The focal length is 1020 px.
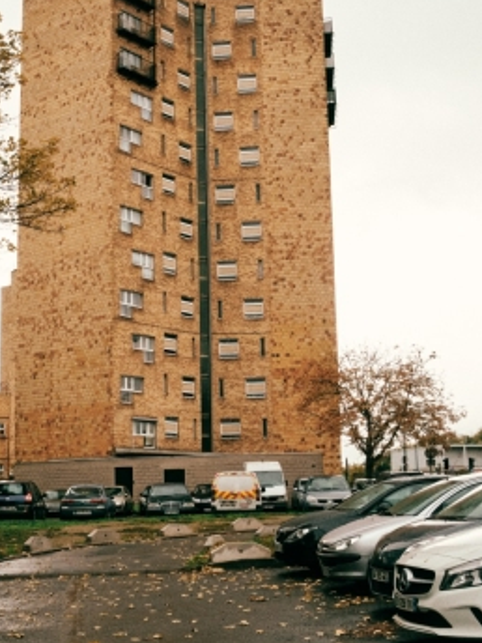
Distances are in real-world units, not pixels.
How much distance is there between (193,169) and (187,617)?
153 ft

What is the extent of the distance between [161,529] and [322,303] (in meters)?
31.0

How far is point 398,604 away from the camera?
32.0 feet

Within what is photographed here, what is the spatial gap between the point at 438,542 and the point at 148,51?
1941 inches

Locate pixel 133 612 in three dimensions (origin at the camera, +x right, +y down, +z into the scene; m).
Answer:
(-1.43, 3.86, 13.62)

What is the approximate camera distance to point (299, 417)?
185 ft

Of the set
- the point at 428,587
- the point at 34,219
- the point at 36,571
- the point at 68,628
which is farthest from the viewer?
the point at 34,219

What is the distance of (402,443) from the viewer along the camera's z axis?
54.9 m

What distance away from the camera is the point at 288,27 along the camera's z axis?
5967 centimetres

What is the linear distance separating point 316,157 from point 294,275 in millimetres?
6966

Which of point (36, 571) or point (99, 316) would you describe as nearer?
point (36, 571)

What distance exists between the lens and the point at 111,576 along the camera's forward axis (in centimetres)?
1815

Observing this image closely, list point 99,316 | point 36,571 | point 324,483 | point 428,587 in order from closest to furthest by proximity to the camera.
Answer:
point 428,587, point 36,571, point 324,483, point 99,316

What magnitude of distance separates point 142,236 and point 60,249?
4.37m

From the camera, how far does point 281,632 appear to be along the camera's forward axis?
11575 millimetres

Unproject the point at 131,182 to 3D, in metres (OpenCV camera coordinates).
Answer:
(-5.73, -7.31, 52.90)

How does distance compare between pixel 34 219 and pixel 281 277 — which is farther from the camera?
pixel 281 277

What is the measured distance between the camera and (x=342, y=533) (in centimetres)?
1463

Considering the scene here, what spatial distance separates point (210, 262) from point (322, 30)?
1531cm

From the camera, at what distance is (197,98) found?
195 ft

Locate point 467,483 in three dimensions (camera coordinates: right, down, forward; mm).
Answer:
(3223, 2295, 14846)

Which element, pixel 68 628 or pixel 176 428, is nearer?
pixel 68 628

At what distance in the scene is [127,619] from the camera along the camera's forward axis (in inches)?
511
